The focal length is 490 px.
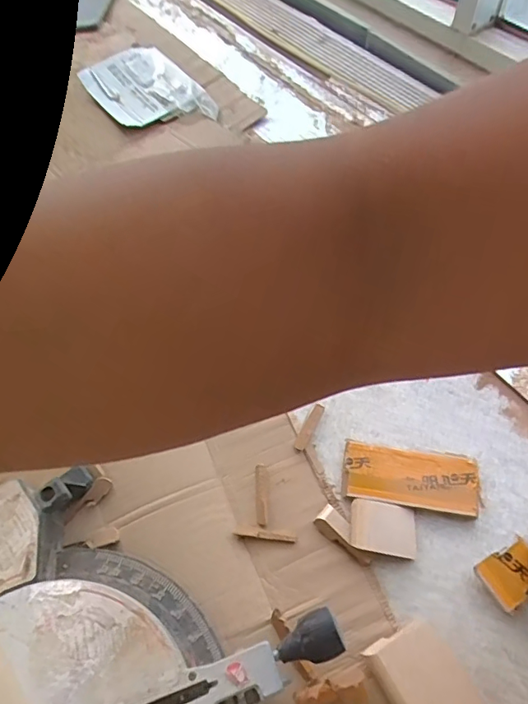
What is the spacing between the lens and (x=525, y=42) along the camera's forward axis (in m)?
0.905

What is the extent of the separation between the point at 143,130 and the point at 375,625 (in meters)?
0.821

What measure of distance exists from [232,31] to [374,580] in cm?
103.0

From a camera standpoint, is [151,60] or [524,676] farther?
[151,60]

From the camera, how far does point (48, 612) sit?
1.429 ft

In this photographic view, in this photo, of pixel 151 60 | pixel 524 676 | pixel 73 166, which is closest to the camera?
pixel 524 676

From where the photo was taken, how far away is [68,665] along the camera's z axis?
41.4cm

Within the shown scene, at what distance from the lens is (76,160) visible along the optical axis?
2.740 feet

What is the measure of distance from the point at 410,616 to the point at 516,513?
0.533 feet

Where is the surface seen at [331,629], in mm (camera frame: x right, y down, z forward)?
(55, 229, 408)

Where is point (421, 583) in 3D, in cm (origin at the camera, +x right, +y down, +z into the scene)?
(16.3, 23.9, 51.1)

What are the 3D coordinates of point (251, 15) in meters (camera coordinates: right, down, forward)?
(-0.026, -0.698, 1.026)

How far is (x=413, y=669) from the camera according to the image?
1.501 feet

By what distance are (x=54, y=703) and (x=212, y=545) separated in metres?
0.187

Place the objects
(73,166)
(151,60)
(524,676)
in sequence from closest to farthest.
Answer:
1. (524,676)
2. (73,166)
3. (151,60)

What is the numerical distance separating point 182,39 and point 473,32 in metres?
0.567

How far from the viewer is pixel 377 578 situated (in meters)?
0.513

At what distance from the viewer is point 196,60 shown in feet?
3.178

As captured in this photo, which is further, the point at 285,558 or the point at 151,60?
the point at 151,60

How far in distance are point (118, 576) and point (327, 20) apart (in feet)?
3.396

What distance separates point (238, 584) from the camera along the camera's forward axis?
509mm

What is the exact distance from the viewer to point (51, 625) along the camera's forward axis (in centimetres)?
43.0

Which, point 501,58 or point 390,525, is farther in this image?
point 501,58
